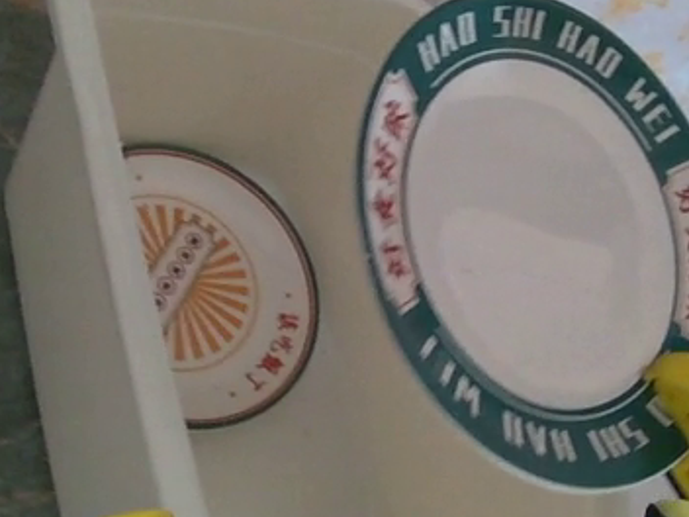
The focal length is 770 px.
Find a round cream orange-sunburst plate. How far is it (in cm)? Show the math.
Pixel: (226, 255)
Edge pixels: (197, 153), (265, 409)
Span in the image = √((265 − 197)² + (409 − 153)²) = 265 px
Actual span ≈ 16.7 cm
Distance from the camera = focal length × actual span ÷ span in the image = 770 × 16.7 ÷ 265 = 48.5 cm
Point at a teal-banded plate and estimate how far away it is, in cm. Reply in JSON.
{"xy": [543, 218], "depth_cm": 29.2}
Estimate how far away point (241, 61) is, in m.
0.410
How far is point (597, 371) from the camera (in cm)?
28.0
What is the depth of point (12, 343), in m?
0.402
